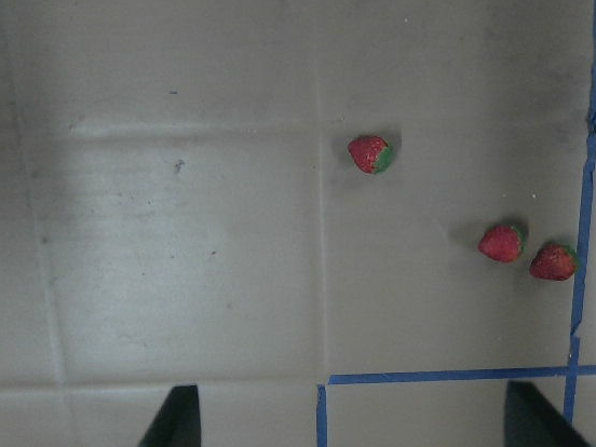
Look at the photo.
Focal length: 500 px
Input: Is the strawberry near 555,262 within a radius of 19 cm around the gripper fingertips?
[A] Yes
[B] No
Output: B
